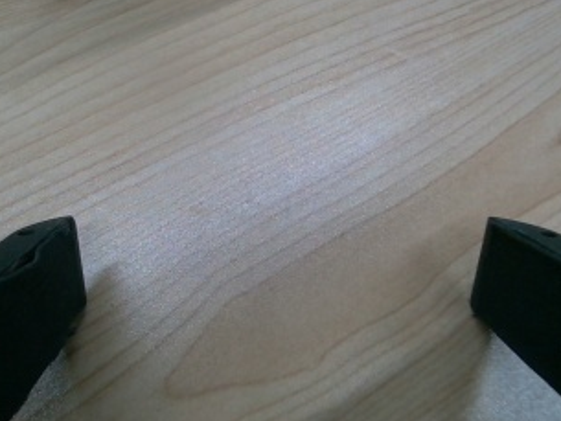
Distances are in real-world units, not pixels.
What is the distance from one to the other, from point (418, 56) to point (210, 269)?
10.0cm

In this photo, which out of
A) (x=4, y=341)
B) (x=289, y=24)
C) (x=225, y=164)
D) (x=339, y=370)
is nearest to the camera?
(x=4, y=341)

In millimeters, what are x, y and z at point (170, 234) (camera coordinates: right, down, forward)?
(-29, 6, 102)

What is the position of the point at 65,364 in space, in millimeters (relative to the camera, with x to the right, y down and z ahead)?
(-49, 35, 86)

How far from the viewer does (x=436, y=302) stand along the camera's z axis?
4.01 inches

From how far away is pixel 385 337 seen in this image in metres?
0.097

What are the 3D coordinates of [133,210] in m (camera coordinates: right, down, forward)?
(-0.040, 0.000, 0.104)

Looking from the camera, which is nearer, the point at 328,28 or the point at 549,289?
the point at 549,289

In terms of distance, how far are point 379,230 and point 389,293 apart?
0.055 ft

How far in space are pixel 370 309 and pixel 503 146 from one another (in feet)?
0.219

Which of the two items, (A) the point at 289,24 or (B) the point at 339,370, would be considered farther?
(A) the point at 289,24

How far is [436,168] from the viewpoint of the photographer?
12.0 centimetres

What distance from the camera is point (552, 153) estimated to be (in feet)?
0.413

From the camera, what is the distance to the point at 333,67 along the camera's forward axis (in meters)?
0.133

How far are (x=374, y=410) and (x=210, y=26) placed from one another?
12.6cm

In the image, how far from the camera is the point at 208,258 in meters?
0.100

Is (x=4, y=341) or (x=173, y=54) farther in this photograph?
(x=173, y=54)

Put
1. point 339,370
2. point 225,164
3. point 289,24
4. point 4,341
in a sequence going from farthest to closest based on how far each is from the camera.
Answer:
point 289,24, point 225,164, point 339,370, point 4,341

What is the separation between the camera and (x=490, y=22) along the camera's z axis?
14.9cm

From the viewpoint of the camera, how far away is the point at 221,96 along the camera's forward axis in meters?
0.124

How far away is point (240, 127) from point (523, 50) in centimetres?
10.2

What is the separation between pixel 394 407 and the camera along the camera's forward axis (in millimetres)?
90

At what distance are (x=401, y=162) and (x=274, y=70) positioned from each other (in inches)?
1.96
